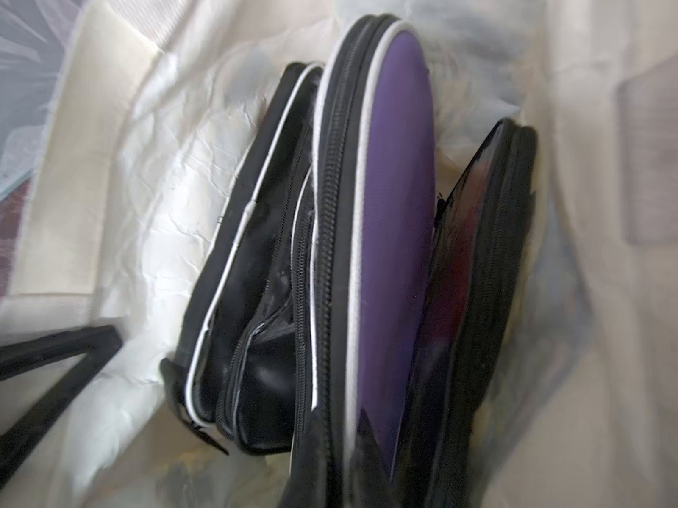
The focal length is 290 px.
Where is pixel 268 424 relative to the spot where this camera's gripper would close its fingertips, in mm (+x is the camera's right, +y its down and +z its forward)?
(-42, 43, 74)

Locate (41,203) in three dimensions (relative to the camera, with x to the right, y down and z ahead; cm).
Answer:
(-14.1, -2.2, 13.4)

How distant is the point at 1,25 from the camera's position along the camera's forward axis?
1.128 feet

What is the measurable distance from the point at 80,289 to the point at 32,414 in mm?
62

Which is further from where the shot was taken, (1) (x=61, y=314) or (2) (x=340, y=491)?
(1) (x=61, y=314)

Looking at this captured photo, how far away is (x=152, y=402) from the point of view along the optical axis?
0.542ft

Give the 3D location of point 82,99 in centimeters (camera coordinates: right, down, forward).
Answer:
(-12.6, -7.1, 13.9)

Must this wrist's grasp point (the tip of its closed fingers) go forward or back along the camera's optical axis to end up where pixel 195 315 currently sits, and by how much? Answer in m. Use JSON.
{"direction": "forward", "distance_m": 0.073}

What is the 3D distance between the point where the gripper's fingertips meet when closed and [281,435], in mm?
102

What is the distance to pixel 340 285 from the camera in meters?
0.08

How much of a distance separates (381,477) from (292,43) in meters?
0.25

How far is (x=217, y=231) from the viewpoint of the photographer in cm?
18.0

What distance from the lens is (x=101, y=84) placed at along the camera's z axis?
14.2 centimetres

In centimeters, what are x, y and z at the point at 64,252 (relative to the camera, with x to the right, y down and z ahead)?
(-13.6, -0.1, 14.0)

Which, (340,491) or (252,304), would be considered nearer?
(340,491)

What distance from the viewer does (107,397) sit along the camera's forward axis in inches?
6.23

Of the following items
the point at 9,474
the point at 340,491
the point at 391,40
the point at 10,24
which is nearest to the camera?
the point at 340,491

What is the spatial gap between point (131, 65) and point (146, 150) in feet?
0.13

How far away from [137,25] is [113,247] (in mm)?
106

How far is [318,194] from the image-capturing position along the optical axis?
81mm

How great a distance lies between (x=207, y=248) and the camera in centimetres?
17.9

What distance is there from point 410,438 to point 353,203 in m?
0.12

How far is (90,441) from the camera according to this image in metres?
0.15

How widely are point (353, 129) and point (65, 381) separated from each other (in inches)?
7.42

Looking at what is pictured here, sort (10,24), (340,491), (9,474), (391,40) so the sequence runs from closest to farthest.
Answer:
(340,491) → (391,40) → (9,474) → (10,24)

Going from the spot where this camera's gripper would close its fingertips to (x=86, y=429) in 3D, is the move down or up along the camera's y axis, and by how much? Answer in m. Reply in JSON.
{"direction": "down", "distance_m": 0.039}

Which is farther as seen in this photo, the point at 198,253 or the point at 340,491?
the point at 198,253
